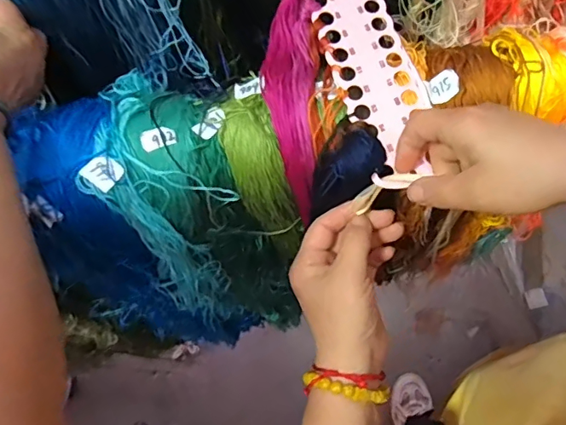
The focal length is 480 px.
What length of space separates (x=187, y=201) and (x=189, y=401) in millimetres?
1001

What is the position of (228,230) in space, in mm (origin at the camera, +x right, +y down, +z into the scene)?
(-41, 13, 428)

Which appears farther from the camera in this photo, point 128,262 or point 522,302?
point 522,302

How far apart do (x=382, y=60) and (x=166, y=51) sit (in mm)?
221

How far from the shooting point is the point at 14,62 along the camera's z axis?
1.195 ft

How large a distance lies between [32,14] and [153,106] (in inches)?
5.83

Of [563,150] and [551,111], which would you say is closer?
[563,150]

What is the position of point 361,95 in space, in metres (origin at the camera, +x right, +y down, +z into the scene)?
(0.059, -0.085, 0.338)

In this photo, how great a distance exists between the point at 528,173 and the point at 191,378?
3.742 ft

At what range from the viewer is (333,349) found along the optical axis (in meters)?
0.325

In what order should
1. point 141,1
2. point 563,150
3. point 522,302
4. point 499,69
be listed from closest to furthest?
point 563,150 < point 499,69 < point 141,1 < point 522,302

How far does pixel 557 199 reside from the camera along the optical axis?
24.4 centimetres

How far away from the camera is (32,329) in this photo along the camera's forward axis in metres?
0.265

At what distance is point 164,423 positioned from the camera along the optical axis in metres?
1.247

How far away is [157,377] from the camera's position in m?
1.255

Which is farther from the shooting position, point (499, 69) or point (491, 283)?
point (491, 283)

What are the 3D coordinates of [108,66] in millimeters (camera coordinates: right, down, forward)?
(-157, -139, 478)

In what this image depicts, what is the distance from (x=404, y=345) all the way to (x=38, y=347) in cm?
109.0

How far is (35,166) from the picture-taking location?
1.194ft

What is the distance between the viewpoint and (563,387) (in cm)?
27.5

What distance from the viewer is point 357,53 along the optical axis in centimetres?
34.4

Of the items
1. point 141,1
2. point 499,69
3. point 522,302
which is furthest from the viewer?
point 522,302
